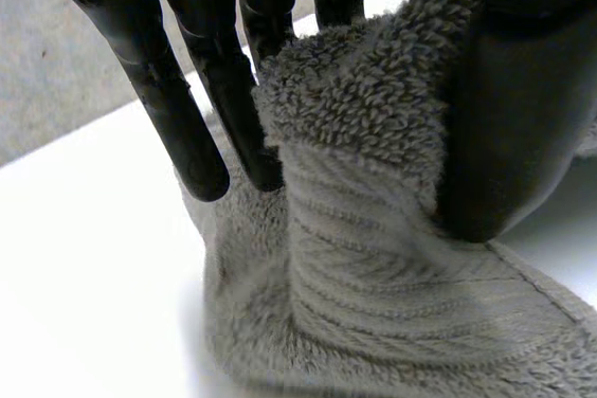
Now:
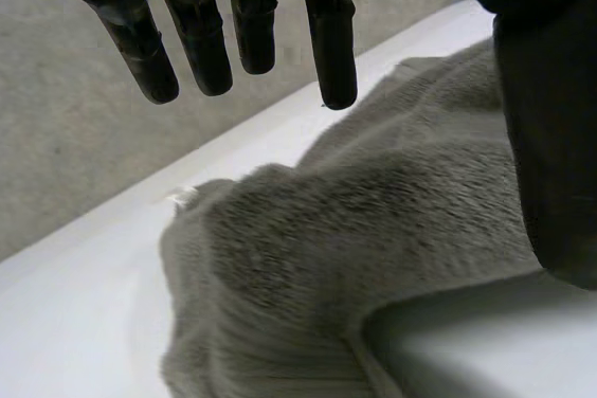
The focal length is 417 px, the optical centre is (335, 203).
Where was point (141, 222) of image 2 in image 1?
[143, 142]
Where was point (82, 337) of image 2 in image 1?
[80, 268]
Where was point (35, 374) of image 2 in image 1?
[25, 307]
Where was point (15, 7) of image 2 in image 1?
out of view
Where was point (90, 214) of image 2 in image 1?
[82, 130]
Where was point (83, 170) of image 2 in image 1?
[73, 80]
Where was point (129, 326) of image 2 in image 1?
[138, 260]
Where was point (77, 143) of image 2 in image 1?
[67, 47]
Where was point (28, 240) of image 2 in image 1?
[11, 155]
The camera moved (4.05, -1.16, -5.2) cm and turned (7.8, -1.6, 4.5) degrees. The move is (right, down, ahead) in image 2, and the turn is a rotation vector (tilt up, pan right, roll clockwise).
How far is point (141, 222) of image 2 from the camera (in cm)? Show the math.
Same point in image 1: (143, 142)
Lens distortion: small
Without the rotation = (143, 142) rotated by (-7.8, 1.6, -4.5) degrees = (157, 214)
Disparity in x = 157 - 141 = 16 px
Pixels from centre = 157 - 335 = -178 px
Depth = (focal length * move right - pixels from centre * move ahead) / disparity = (417 * 4.05 - (-178) * (-5.2)) / 16 = (1688.85 - 925.6) / 16 = 763.25 / 16 = 47.7 cm
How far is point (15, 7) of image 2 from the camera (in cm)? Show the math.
Same point in image 1: out of view, so can't triangulate
Estimated depth ≈ 55.9 cm
